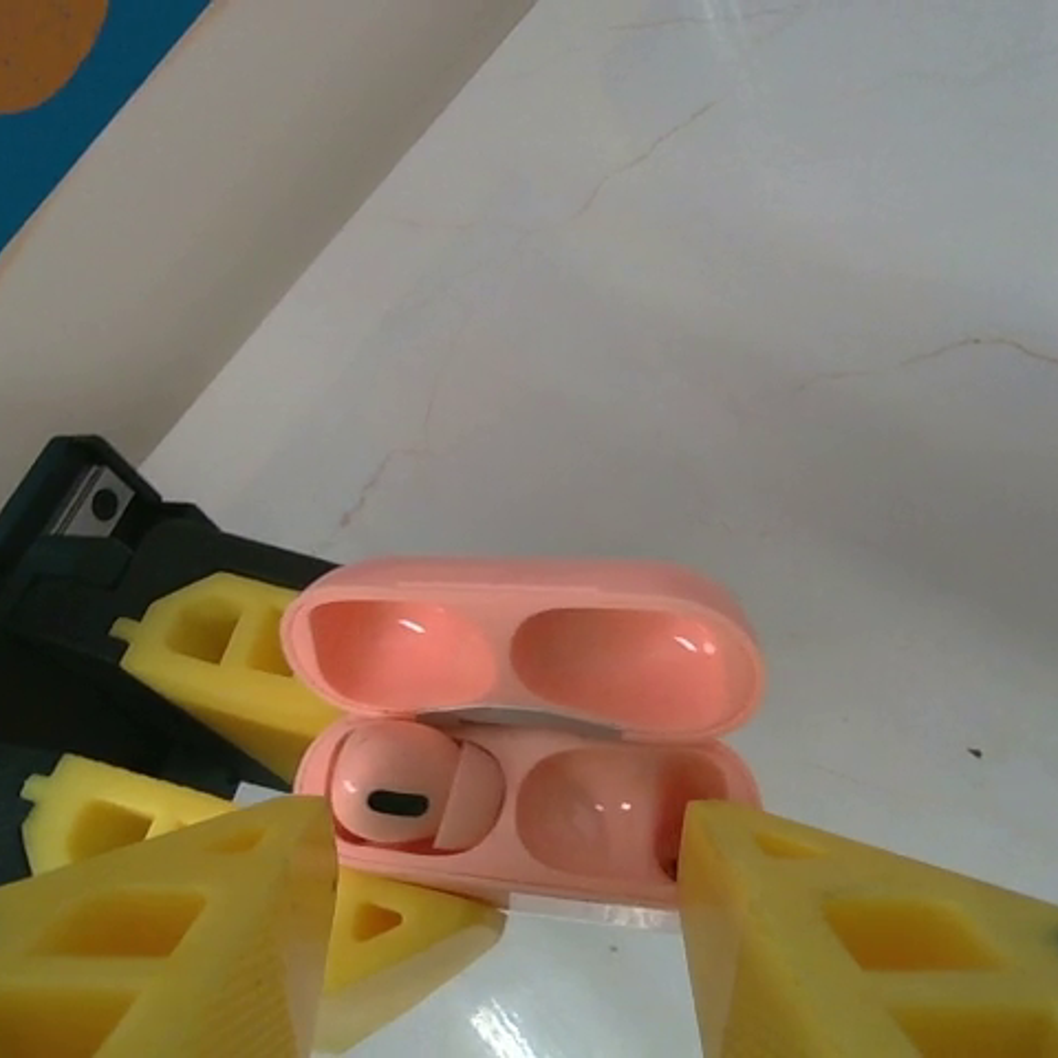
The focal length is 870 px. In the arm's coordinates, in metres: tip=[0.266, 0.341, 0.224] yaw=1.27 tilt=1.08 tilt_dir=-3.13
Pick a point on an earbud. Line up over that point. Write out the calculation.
Earbud: at (408, 783)
Going straight down, the gripper lands at: (555, 856)
Offset right in the picture ~ -0.015 m
Offset up in the picture ~ 0.008 m
Picture right, in the arm's axes = (cos(yaw), sin(yaw)) = (cos(1.27), sin(1.27)) = (0.296, 0.955)
Picture up, in the arm's axes = (-sin(yaw), cos(yaw)) = (-0.955, 0.296)
Move = offset right * picture right + offset up * picture up = -0.015 * (0.296, 0.955) + 0.008 * (-0.955, 0.296) = (-0.012, -0.012) m
New position = tip + move = (0.266, 0.341) + (-0.012, -0.012) = (0.254, 0.329) m
Distance to move = sqrt((-0.012)**2 + (-0.012)**2) = 0.017 m
Already lined up (within 0.02 m)? 0.017 < 0.02, so yes
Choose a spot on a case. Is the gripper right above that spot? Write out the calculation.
Case: at (541, 706)
Going straight down, the gripper lands at: (555, 856)
Offset right in the picture ~ 0.002 m
Offset up in the picture ~ 0.016 m
Picture right, in the arm's axes = (cos(yaw), sin(yaw)) = (cos(1.27), sin(1.27)) = (0.296, 0.955)
Picture up, in the arm's axes = (-sin(yaw), cos(yaw)) = (-0.955, 0.296)
Move = offset right * picture right + offset up * picture up = 0.002 * (0.296, 0.955) + 0.016 * (-0.955, 0.296) = (-0.015, 0.007) m
New position = tip + move = (0.266, 0.341) + (-0.015, 0.007) = (0.251, 0.348) m
Distance to move = sqrt((-0.015)**2 + 0.007**2) = 0.017 m
Lined up (within 0.02 m)? 0.017 < 0.02, so yes
